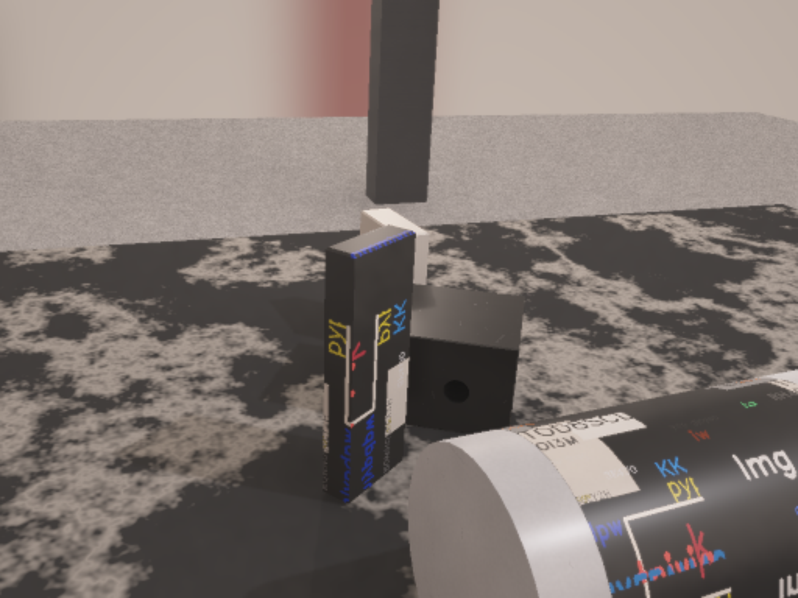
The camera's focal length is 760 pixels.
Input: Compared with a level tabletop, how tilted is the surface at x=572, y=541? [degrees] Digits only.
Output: 38
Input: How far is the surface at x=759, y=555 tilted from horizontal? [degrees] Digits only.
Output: 60
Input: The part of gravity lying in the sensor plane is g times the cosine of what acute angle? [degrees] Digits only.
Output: 23
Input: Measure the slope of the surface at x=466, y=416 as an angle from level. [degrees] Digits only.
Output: 90
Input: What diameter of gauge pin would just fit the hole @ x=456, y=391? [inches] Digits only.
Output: 0.4
